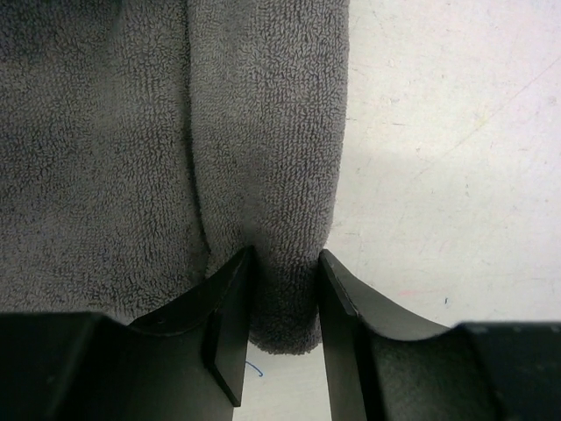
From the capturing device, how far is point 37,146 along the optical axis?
0.133 metres

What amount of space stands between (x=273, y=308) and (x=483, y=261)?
169 mm

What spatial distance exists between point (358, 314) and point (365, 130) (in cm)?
12.9

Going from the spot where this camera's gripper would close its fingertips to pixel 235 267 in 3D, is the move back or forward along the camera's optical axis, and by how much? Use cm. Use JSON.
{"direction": "back", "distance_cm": 3.2}

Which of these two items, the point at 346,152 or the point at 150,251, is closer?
the point at 150,251

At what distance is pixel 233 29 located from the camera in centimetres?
12.2

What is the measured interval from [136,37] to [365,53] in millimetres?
109

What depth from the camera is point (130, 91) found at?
0.449 ft

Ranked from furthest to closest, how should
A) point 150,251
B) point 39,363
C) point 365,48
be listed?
point 365,48, point 150,251, point 39,363

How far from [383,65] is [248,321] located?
14.5 cm

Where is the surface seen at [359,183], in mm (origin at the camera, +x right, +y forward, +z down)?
(40, 191, -18)

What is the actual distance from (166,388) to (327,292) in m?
0.066

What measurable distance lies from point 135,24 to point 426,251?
19.4 cm

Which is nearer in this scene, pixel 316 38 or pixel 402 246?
pixel 316 38

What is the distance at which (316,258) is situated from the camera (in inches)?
5.35

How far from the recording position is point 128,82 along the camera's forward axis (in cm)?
13.6

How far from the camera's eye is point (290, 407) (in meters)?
0.209

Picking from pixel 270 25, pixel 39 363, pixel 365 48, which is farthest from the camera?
pixel 365 48

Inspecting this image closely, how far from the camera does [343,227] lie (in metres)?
0.194

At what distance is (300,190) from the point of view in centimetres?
12.6

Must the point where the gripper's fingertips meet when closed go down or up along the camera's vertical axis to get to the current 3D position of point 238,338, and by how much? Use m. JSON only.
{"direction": "down", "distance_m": 0.020}

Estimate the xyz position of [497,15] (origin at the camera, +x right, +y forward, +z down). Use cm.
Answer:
(12.0, 19.5, -11.5)

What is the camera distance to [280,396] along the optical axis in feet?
0.673

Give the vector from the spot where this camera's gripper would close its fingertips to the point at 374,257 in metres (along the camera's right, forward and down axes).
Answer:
(0.053, 0.055, 0.007)

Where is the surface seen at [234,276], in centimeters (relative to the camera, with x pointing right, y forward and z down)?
(-1.7, 10.8, 1.9)

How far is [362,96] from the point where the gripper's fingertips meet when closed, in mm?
96

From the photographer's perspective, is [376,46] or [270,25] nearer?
[270,25]
